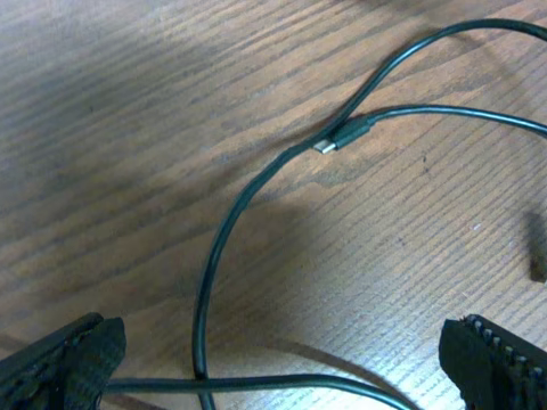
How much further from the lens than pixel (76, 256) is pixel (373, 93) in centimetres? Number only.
2.8
